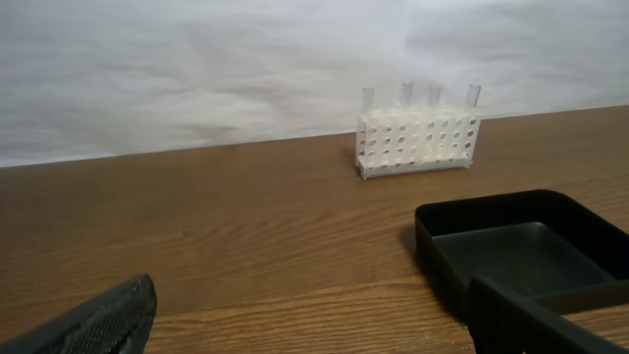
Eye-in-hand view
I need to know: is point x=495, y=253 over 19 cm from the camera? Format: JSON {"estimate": true}
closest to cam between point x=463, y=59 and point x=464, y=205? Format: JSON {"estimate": "point x=464, y=205"}
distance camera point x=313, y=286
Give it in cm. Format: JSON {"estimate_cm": 31.9}
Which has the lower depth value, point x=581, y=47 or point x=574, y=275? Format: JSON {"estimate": "point x=574, y=275"}
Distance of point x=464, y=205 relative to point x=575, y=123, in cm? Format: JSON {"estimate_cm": 50.0}
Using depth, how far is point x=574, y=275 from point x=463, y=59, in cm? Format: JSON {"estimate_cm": 45.2}
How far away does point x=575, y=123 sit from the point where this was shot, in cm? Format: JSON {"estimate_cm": 65.1}
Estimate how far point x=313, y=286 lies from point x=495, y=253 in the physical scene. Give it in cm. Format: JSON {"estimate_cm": 20.2}
